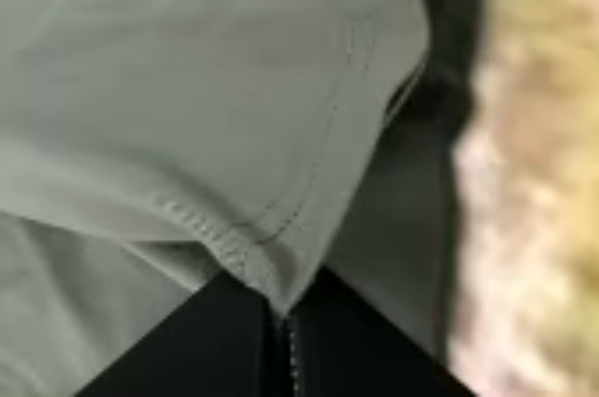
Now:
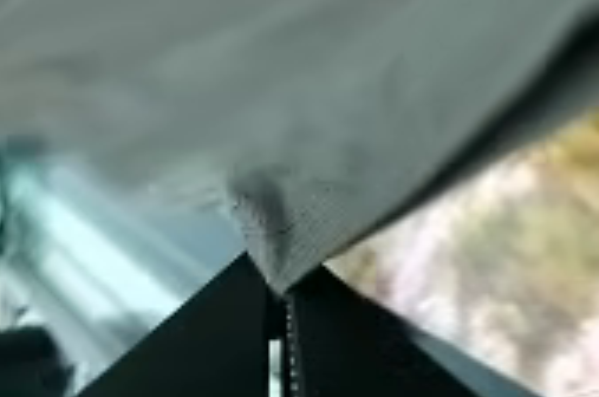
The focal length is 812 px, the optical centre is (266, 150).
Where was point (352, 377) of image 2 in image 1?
on the gripper
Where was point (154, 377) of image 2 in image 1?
on the gripper
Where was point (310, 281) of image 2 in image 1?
on the gripper
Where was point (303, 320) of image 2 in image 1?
on the gripper
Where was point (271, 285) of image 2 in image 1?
on the gripper
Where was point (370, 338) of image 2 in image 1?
on the gripper
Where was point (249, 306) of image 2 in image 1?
on the gripper
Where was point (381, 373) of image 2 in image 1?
on the gripper
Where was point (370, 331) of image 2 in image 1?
on the gripper
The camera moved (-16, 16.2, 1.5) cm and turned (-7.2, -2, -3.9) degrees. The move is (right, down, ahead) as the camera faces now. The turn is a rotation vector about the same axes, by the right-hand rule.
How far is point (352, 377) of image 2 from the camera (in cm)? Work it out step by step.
Match in image 1: it moves with the camera, so can't triangulate
Depth by eye ~ 12.9 cm
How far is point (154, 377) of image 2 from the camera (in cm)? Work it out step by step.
Match in image 1: it moves with the camera, so can't triangulate
Depth by eye ~ 12.7 cm
